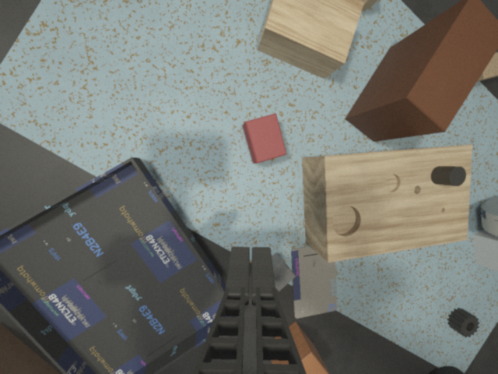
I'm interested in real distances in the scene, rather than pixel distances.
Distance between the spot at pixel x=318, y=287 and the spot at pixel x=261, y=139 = 186 mm
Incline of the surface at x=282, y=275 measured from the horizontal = 0°
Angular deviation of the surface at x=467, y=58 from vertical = 90°
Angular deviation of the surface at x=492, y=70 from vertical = 90°
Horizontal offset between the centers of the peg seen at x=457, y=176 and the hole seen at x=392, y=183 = 51 mm
